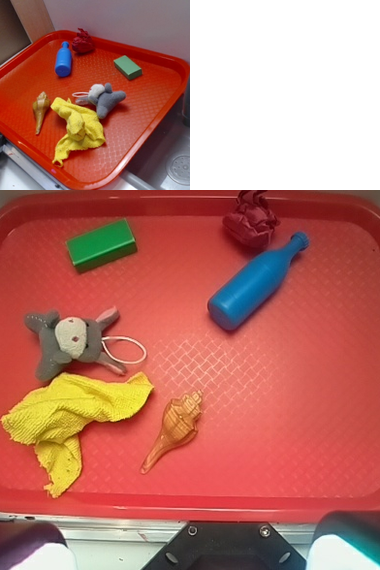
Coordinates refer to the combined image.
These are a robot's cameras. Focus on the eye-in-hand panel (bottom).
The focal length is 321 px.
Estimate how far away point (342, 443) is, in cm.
28.0
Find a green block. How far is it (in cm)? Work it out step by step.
Pixel: (101, 244)
Opposite edges: (69, 258), (132, 234)
Apparent span = sqrt((132 - 69)**2 + (258 - 234)**2) = 67 px
True span ~ 6.3 cm
Depth = focal length * true span / apparent span = 321 * 6.3 / 67 = 30.2 cm
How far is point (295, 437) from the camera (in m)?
0.282
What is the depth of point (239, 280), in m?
0.270
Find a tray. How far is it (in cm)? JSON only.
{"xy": [324, 383], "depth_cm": 28.5}
